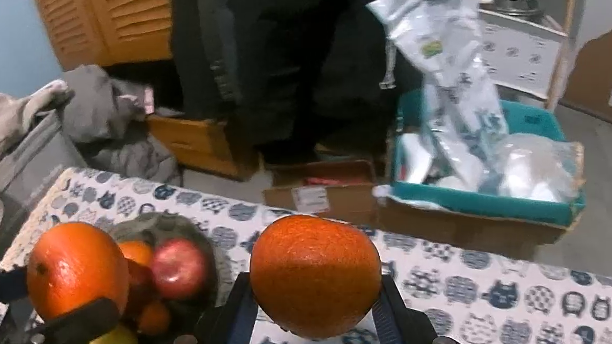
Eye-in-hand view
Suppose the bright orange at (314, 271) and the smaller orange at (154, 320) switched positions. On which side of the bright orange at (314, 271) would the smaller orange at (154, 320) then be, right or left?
right
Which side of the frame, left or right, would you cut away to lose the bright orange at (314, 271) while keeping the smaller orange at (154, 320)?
right
